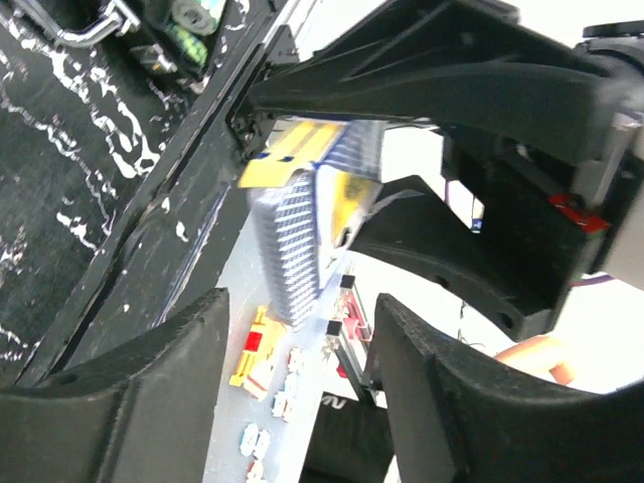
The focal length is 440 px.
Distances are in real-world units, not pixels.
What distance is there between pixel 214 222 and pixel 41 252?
19.8 centimetres

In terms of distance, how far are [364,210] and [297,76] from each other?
6.8cm

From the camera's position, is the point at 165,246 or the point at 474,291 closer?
the point at 474,291

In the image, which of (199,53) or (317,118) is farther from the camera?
(199,53)

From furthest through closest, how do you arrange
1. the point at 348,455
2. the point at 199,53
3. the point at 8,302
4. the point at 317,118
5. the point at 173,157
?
the point at 348,455 > the point at 173,157 > the point at 199,53 > the point at 8,302 > the point at 317,118

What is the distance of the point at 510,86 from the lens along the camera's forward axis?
0.403ft

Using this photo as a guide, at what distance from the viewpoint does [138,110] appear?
13.55 inches

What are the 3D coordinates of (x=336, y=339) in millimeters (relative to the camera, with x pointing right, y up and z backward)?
(28, -194, -859)

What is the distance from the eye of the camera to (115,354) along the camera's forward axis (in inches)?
3.47

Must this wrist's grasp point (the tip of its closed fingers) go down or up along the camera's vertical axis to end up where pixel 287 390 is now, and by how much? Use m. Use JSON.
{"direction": "down", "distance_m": 0.216}

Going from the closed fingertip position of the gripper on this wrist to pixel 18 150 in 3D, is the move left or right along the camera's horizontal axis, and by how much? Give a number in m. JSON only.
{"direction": "left", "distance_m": 0.177}

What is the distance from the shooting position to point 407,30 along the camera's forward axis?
0.518ft

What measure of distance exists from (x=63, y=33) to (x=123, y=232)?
5.73 inches

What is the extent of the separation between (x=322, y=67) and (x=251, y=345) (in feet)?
1.40

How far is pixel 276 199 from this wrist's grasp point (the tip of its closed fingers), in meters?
0.04

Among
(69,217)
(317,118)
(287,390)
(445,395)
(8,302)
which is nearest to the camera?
(445,395)

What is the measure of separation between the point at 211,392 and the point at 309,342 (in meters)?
0.65

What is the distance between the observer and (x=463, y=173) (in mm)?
208

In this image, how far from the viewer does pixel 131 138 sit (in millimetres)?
340

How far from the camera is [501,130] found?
13.2cm

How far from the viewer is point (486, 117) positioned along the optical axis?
0.13 metres

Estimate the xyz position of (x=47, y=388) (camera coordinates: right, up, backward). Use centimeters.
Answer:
(-4.2, -2.3, -6.4)

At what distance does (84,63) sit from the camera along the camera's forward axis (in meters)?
0.29

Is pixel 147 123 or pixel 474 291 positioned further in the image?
pixel 147 123

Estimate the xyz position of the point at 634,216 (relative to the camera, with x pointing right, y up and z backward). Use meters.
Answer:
(0.098, 0.008, -0.139)

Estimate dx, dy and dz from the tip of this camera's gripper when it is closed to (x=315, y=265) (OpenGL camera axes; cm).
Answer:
(0.5, 1.0, -1.6)

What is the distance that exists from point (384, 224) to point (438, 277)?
0.03 metres
